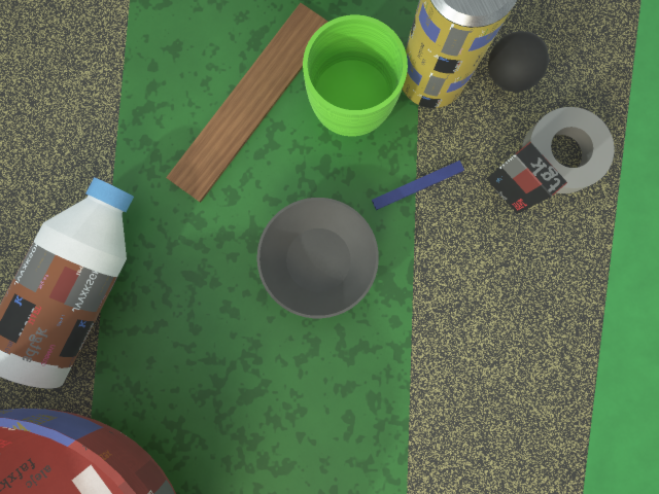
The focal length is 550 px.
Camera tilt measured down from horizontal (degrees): 83 degrees
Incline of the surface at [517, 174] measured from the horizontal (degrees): 90 degrees
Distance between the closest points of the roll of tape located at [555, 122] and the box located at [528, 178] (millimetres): 13 millimetres
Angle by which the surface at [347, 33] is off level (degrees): 89 degrees
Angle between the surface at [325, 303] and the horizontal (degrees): 50 degrees
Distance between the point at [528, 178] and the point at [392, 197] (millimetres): 102 millimetres
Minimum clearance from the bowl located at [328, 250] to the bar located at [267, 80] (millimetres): 62 millimetres
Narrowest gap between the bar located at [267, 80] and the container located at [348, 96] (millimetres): 14 millimetres
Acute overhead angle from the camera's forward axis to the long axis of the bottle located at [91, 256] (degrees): 26 degrees
